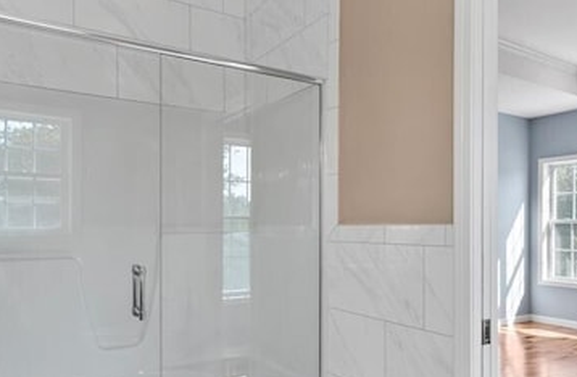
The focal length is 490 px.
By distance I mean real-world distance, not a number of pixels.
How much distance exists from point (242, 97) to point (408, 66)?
0.97 meters

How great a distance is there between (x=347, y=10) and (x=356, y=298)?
3.88 feet

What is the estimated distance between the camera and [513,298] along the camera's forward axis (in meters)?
5.57

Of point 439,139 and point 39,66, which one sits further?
point 39,66

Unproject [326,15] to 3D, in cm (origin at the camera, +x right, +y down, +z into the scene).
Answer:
(17, -76, 221)

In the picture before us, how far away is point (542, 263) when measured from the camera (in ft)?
18.5

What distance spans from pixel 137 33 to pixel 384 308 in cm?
191

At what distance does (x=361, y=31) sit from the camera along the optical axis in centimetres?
198

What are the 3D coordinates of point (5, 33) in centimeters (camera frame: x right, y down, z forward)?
(-126, -69, 233)

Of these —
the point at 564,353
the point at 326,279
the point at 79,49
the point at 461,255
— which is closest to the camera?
the point at 461,255

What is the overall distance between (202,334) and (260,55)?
1524mm

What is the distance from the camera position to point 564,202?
5540 millimetres

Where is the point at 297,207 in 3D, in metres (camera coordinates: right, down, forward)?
(0.05, 0.09, 2.23)

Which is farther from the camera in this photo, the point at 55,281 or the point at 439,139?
the point at 55,281

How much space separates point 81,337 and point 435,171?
1.83 m

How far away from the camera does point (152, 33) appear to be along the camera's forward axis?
2702 millimetres

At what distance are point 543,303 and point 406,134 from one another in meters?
4.94

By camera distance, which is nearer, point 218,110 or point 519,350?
point 218,110

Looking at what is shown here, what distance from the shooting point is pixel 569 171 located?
18.1 feet

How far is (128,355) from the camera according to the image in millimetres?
2393

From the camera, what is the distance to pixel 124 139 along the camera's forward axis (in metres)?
2.49

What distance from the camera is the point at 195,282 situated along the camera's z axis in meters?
2.49

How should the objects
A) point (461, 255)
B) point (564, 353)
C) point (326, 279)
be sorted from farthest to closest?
1. point (564, 353)
2. point (326, 279)
3. point (461, 255)
